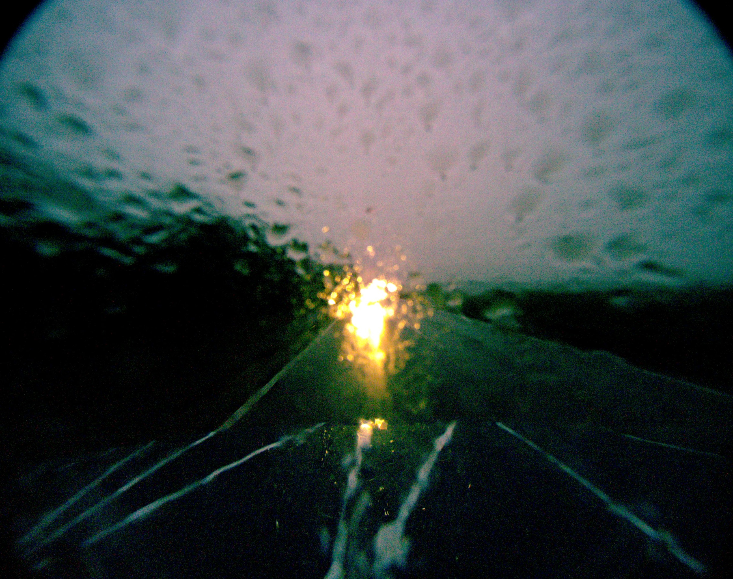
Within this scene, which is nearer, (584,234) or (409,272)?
(584,234)

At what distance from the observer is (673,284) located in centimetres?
150

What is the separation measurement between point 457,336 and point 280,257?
18.4 meters

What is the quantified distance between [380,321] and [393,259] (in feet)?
36.4

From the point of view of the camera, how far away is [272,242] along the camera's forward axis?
1866 centimetres

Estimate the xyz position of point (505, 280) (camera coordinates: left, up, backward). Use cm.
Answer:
(-113, 10, -212)

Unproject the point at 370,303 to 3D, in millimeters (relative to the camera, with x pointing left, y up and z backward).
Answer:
(-235, -1219, -27975)

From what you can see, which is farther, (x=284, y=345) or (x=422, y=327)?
(x=422, y=327)

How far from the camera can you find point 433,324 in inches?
473

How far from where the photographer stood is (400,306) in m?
24.2

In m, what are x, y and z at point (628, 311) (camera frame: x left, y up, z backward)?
(-24.20, -1.82, -23.90)

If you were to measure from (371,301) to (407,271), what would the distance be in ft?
83.0

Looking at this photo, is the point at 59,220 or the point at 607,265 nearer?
the point at 607,265

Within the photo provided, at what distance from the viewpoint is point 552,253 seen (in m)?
2.17

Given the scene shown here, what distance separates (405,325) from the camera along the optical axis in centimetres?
1173

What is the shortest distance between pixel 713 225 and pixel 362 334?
28.2 ft

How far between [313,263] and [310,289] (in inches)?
181

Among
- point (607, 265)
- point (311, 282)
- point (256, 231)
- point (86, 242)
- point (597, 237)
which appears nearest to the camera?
point (597, 237)

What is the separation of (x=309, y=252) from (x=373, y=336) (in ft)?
91.7

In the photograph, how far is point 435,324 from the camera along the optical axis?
11824 millimetres

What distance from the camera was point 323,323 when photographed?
44.8 ft

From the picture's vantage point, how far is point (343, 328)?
11271 mm

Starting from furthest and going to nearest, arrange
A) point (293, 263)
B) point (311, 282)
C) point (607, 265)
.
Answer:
1. point (311, 282)
2. point (293, 263)
3. point (607, 265)
